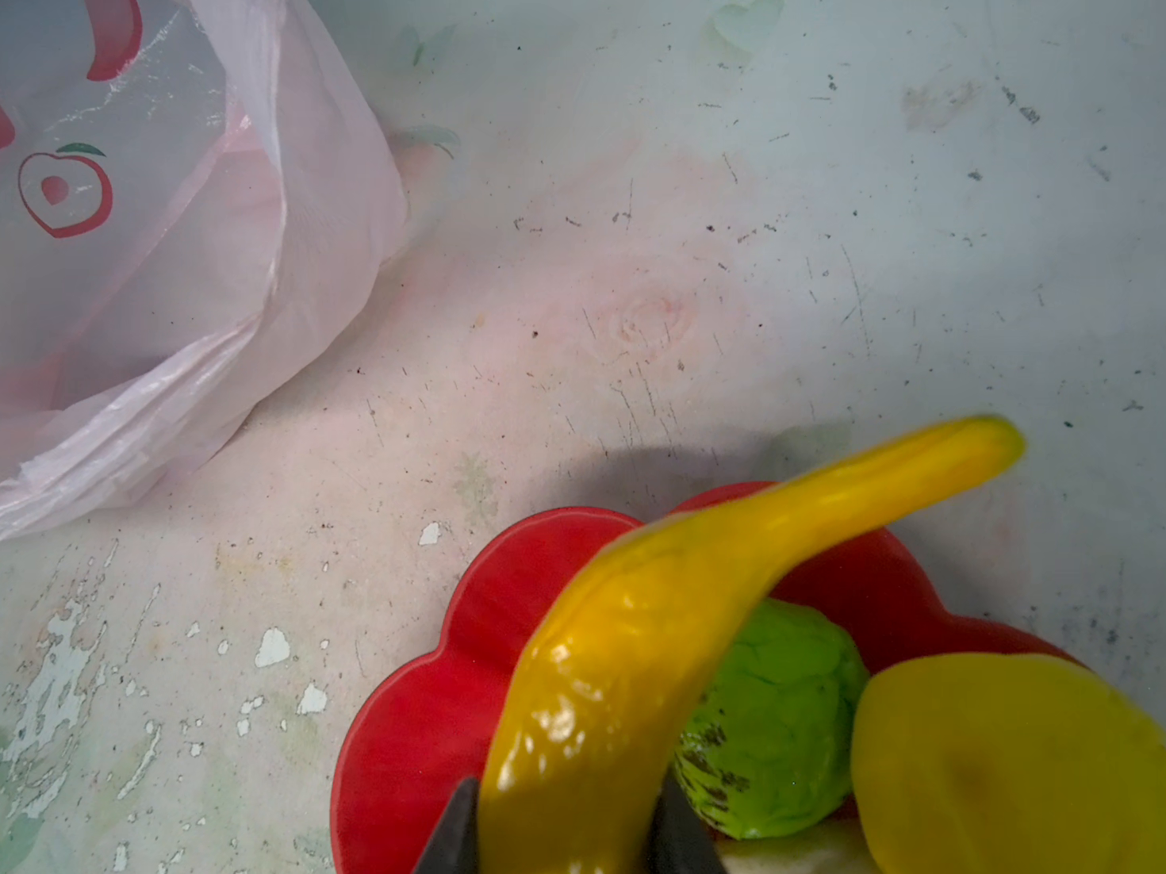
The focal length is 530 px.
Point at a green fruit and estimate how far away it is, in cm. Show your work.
Location: (761, 758)
Endpoints: (725, 833), (842, 629)
Size in the image = sqrt((842 - 725)^2 + (833 - 629)^2) = 235 px
Physical size: about 6.4 cm
Depth = focal length * physical size / size in the image = 530 * 6.4 / 235 = 14.4 cm
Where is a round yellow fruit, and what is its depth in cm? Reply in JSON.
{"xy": [1031, 814], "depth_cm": 10.4}
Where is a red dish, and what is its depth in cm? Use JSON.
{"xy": [423, 728], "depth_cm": 20.5}
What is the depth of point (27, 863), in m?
0.29
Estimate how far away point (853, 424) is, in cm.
22.0
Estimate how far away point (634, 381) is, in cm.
25.1
